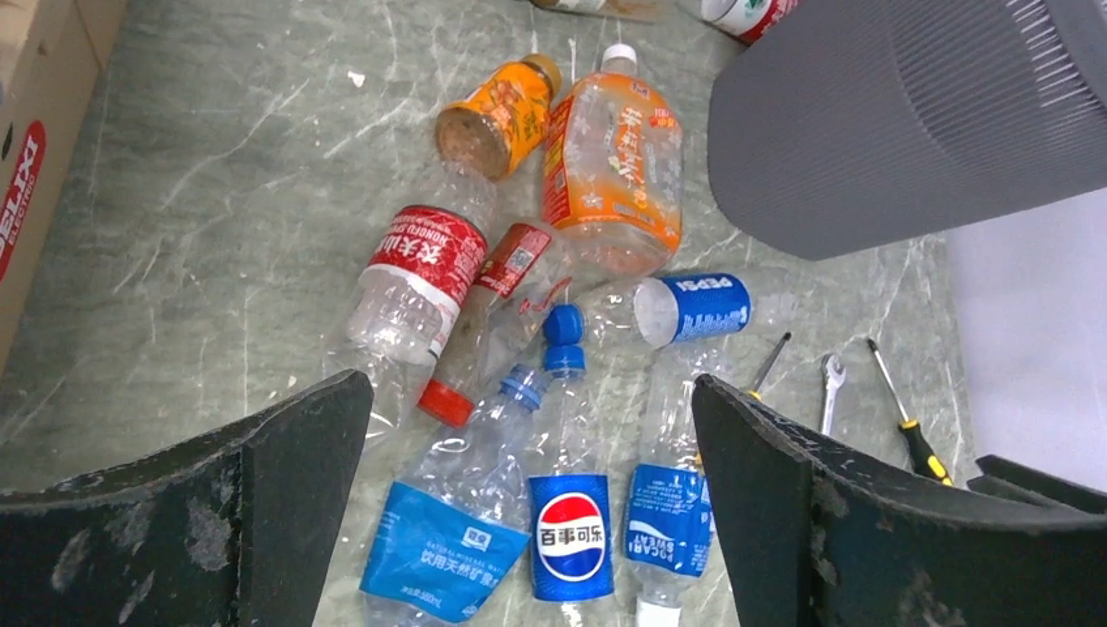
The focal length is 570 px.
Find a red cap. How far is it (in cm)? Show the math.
Pixel: (444, 401)
Edge pixels: (423, 393), (467, 415)
Apparent span = sqrt((467 - 423)^2 + (415 - 393)^2) = 49 px
Physical span ≈ 3.1 cm
Depth = focal length * physical span / apparent span = 570 * 3.1 / 49 = 36.1 cm
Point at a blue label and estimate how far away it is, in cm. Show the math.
Pixel: (444, 555)
Edge pixels: (376, 534), (497, 583)
Apparent span = sqrt((497 - 376)^2 + (583 - 534)^2) = 131 px
Physical span ≈ 7.8 cm
Depth = focal length * physical span / apparent span = 570 * 7.8 / 131 = 33.9 cm
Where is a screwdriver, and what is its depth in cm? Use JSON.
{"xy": [924, 460], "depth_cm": 61.3}
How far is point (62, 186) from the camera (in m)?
0.299
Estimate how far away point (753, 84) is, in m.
0.521
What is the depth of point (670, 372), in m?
0.483
